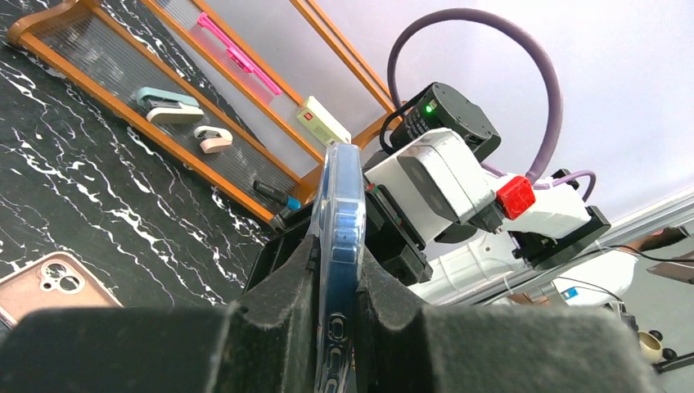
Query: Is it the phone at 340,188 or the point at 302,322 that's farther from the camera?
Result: The phone at 340,188.
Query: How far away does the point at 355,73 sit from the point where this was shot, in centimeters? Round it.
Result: About 55 centimeters.
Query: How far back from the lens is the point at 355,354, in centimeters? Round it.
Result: About 10 centimeters.
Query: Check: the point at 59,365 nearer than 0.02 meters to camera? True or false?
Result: False.
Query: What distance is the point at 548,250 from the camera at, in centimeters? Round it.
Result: About 48 centimeters.
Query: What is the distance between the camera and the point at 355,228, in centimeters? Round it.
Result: About 10 centimeters.
